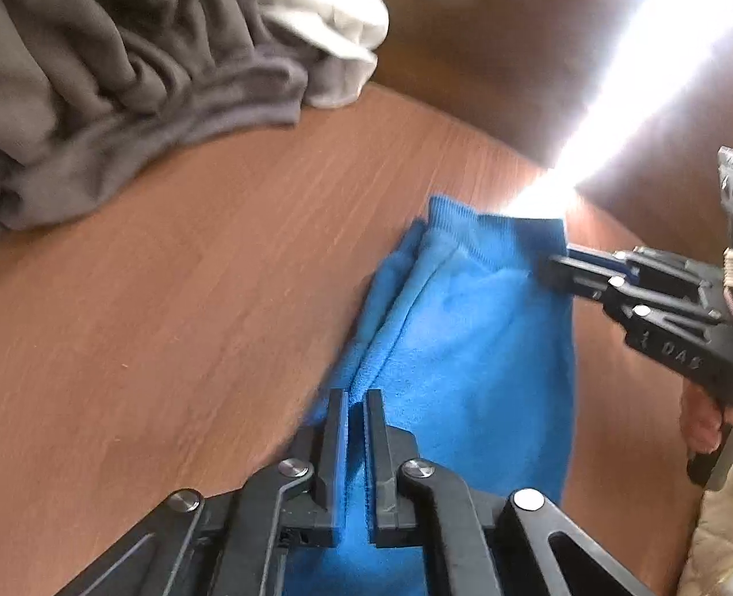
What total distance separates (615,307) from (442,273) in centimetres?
8.9

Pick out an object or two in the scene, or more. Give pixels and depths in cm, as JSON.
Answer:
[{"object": "wooden table", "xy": [157, 323], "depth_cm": 14.3}]

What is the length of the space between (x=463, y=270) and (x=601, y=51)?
23.7 cm

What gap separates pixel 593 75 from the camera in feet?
0.68

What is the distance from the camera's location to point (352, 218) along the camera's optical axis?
200mm

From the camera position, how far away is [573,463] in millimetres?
154

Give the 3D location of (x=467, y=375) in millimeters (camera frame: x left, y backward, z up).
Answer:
(-46, -152, -35)

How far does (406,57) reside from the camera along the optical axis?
0.26 meters

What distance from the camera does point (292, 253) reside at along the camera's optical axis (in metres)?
0.18

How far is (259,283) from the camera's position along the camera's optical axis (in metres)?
0.17

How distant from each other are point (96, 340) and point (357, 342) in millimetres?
123

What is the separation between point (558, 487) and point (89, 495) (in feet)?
0.69

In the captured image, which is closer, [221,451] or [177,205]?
[221,451]

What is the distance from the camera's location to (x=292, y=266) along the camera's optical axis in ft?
0.57

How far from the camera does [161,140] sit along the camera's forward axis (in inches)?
7.04

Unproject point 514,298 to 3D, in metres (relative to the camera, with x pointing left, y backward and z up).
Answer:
(-0.079, -0.177, 0.000)

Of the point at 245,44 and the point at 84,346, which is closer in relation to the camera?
the point at 84,346

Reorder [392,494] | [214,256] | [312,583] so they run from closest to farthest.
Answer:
[392,494] → [312,583] → [214,256]
